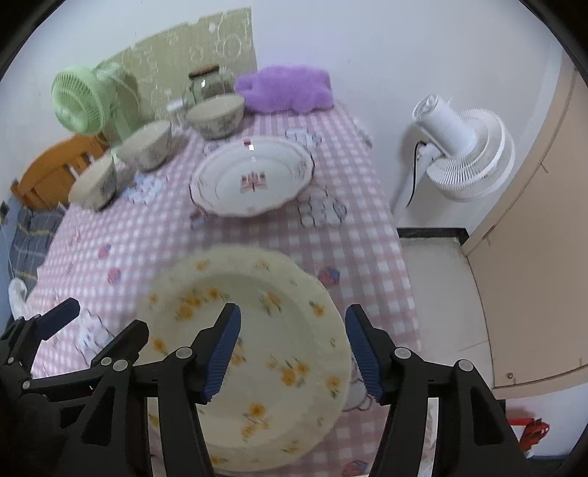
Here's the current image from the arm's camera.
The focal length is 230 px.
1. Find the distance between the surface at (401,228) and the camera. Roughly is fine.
1.04 m
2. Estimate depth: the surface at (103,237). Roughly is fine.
0.30 m
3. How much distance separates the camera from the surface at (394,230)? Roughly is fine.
0.27 m
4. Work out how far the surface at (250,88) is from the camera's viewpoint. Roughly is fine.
0.43 m
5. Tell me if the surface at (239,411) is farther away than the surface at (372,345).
yes
